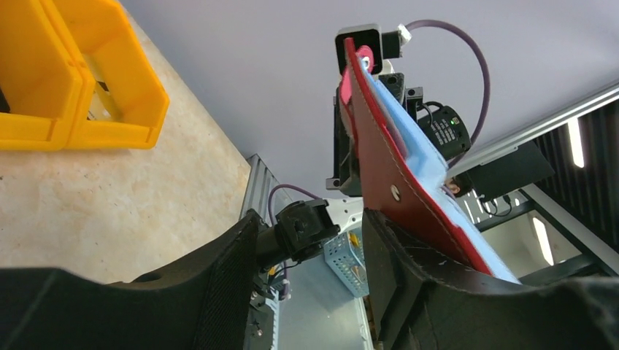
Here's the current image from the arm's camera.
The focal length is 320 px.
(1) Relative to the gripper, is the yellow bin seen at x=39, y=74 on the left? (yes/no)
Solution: Yes
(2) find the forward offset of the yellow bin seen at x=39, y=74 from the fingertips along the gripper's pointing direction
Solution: 6.4 in
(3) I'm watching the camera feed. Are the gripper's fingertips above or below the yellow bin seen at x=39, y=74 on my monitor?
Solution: Below
